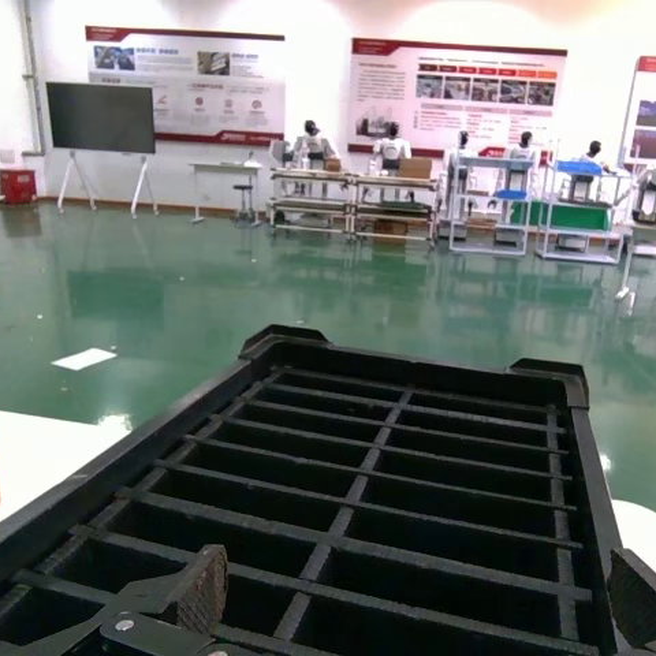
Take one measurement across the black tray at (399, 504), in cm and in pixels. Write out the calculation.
Real size ≈ 35.4 cm
Opposite edges: (49, 491), (607, 491)
Apparent size = 607 - 49 = 558 px
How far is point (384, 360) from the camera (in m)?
0.56
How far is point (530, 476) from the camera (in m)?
0.41
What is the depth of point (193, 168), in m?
6.72
